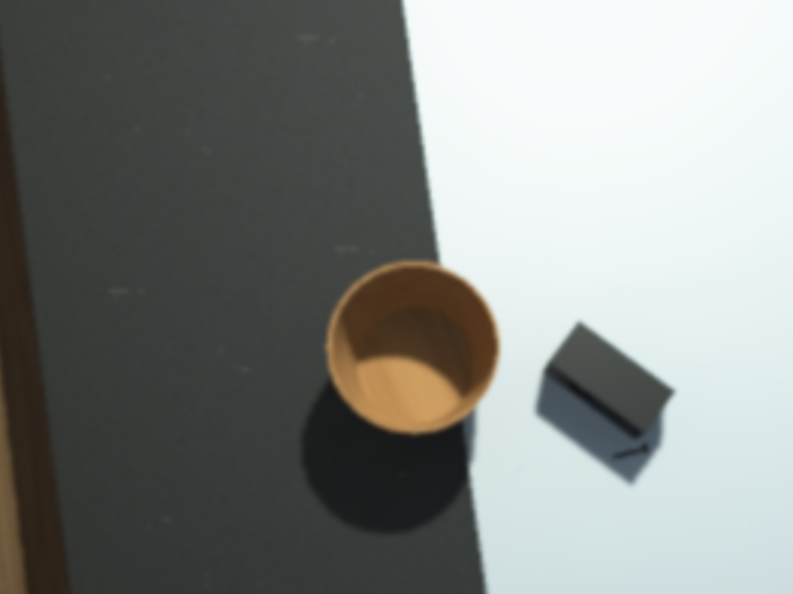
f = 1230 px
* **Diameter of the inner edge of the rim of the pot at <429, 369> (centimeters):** 12.2cm
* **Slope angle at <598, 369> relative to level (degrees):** 0 deg
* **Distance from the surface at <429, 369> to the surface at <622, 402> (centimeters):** 15.5cm
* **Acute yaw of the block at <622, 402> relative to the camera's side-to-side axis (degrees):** 37 deg
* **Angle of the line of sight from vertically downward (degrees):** 13 deg
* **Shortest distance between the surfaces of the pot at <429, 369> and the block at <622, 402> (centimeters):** 4.3cm
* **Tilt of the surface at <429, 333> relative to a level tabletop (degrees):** 0 deg
